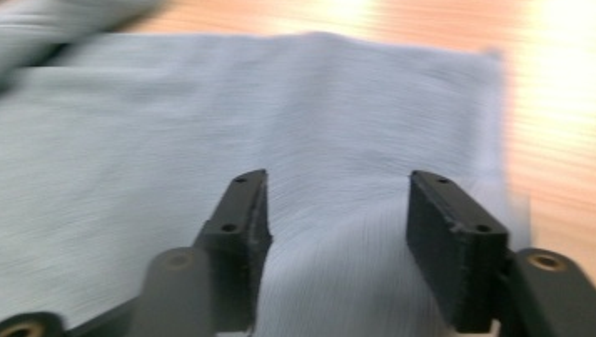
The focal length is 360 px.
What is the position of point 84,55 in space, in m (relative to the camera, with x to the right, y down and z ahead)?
(-0.200, -0.106, 0.346)

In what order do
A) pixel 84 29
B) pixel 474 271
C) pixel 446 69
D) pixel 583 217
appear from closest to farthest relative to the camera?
1. pixel 474 271
2. pixel 583 217
3. pixel 446 69
4. pixel 84 29

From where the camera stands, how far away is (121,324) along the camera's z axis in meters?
0.061

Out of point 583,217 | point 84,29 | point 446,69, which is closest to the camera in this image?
point 583,217

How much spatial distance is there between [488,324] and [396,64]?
8.60 inches

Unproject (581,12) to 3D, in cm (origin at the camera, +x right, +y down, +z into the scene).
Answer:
(22.0, -12.1, 27.7)

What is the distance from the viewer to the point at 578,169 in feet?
0.621

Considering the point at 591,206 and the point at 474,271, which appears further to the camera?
the point at 591,206

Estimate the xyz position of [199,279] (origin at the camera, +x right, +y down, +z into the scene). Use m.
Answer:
(-0.017, 0.019, 0.062)

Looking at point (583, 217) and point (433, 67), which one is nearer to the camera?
point (583, 217)

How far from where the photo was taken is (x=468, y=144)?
203 mm

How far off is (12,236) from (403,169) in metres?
0.237

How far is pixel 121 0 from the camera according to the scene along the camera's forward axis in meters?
0.374

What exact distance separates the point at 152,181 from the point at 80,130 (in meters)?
0.094

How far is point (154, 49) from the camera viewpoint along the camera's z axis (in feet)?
1.088

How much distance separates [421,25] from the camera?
30.0 centimetres

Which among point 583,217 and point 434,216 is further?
point 583,217

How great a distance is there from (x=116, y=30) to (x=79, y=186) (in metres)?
0.214

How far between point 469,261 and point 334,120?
167 mm

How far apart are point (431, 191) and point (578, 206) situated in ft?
0.453

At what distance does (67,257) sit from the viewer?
8.17 inches

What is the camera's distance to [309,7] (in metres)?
0.348

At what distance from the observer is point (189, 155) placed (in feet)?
0.794
